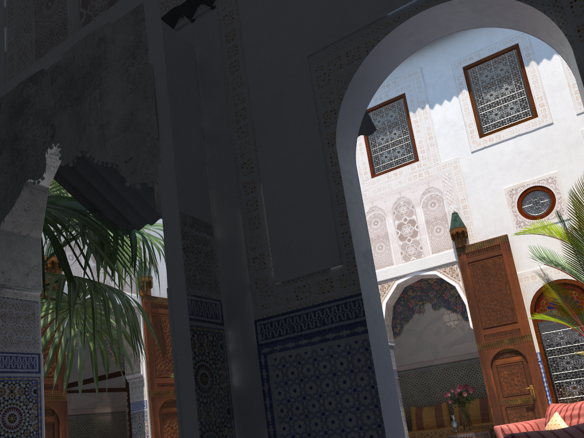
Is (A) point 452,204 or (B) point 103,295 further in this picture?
(A) point 452,204

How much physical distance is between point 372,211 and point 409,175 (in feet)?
2.09

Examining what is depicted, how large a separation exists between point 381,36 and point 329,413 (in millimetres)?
1245

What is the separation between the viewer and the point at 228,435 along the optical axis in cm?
169

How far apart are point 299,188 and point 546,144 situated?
5035 millimetres

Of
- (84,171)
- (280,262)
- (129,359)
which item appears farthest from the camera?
(129,359)

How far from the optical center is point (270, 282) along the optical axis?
1811 millimetres

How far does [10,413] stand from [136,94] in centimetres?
144

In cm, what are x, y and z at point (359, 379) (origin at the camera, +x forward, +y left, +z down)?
(155, -21, 49)

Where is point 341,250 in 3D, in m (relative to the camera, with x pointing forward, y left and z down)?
(1.70, -0.16, 0.10)

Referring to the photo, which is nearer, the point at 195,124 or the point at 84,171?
the point at 195,124

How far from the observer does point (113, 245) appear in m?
3.09

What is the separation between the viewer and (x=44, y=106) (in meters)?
2.27

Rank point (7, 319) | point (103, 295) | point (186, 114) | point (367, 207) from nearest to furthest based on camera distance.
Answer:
point (186, 114) → point (7, 319) → point (103, 295) → point (367, 207)

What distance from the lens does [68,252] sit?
5521 millimetres

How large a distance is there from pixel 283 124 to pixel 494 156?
4915mm

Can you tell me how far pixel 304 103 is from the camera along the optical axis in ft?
6.31

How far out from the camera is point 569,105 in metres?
5.97

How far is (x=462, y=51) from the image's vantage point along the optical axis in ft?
22.3

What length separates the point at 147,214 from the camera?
10.5 ft

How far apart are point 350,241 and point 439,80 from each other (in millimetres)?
5709

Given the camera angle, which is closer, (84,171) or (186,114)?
(186,114)

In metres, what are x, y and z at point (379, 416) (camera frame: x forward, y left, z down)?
(1.49, -0.26, 0.59)
